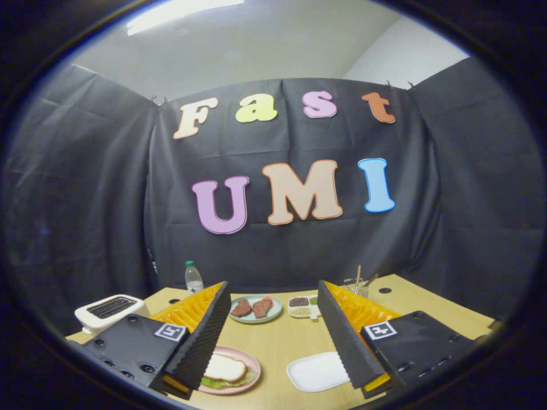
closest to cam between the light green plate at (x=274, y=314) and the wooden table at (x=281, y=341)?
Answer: The wooden table
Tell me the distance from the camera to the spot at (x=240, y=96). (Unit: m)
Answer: Roughly 0.983m
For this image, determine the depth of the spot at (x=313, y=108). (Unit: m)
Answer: Roughly 0.940m
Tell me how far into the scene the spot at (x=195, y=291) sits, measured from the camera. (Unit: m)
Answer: Roughly 0.573m
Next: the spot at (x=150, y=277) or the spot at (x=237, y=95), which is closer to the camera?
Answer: The spot at (x=150, y=277)
